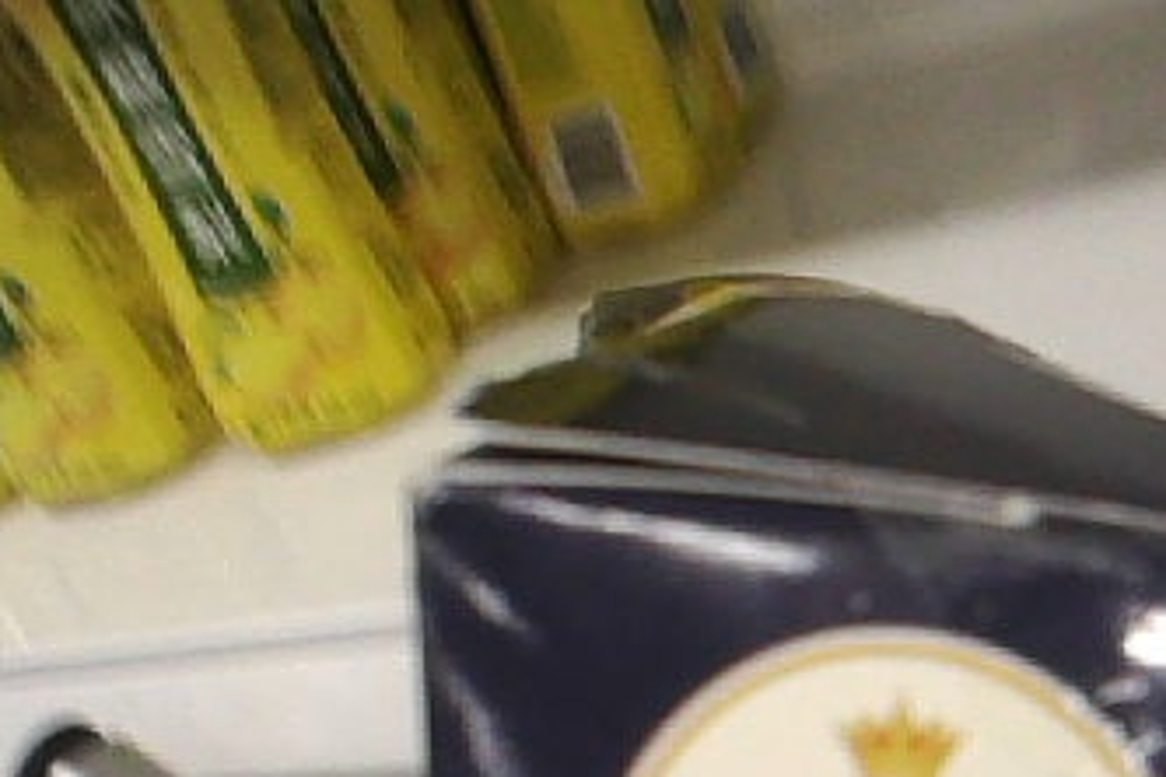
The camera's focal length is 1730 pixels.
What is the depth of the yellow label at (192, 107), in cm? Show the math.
Actual size ≈ 5.8 cm
Edges: (103, 156), (300, 50)
Apparent size = sqrt((300 - 103)^2 + (156 - 50)^2) = 224 px
Depth = focal length * actual size / apparent size = 1730 * 5.8 / 224 = 44.8 cm
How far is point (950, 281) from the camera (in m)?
0.434
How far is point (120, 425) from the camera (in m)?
0.493
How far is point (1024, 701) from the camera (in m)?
0.070
